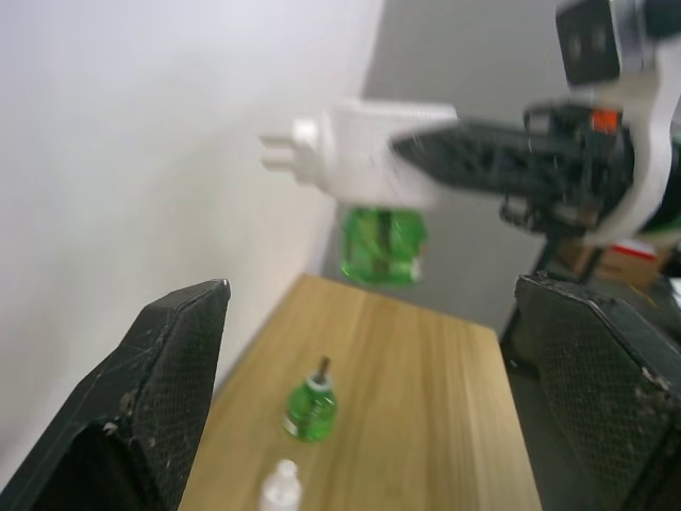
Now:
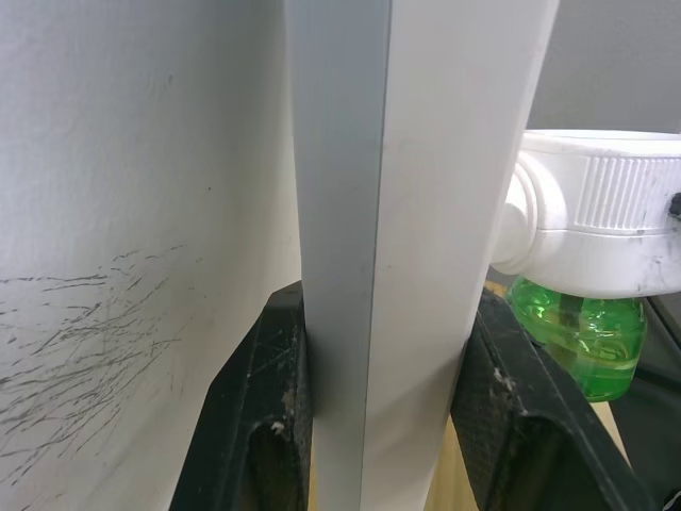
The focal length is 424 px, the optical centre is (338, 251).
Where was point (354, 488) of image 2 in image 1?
out of view
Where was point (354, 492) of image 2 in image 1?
out of view
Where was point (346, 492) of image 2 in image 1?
out of view
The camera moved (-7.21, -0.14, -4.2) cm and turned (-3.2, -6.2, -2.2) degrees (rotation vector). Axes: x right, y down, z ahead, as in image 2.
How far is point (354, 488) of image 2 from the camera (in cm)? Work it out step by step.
Match in image 1: out of view, so can't triangulate
Estimated depth ≈ 8.9 cm
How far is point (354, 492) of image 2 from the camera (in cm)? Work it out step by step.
Match in image 1: out of view, so can't triangulate
Estimated depth ≈ 9.0 cm
